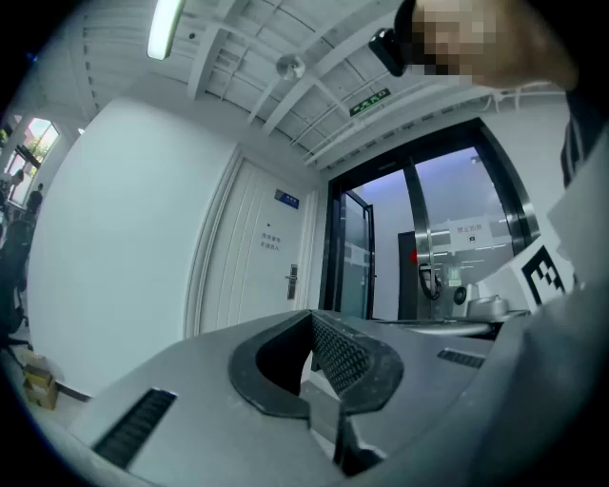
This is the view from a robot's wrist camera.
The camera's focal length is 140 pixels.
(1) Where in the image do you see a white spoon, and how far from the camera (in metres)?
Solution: No white spoon in this image
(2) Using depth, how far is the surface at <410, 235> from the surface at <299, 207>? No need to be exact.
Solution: 3.2 metres
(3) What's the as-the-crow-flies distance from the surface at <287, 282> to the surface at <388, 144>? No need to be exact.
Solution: 1.8 metres
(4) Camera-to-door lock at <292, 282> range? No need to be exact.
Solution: 1.3 metres
